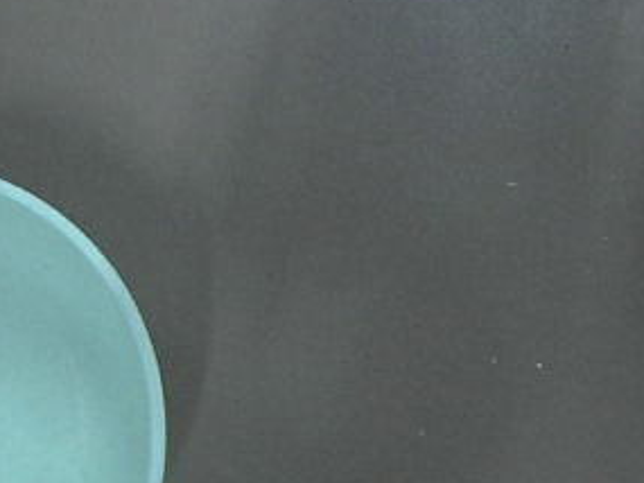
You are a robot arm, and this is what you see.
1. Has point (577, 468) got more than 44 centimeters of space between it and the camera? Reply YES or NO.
NO.
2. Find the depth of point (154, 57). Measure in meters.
0.314 meters.
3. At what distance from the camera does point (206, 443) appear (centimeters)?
29.9 centimeters.
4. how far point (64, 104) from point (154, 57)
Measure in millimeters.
30 millimeters.
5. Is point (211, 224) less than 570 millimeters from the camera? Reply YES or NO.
YES.
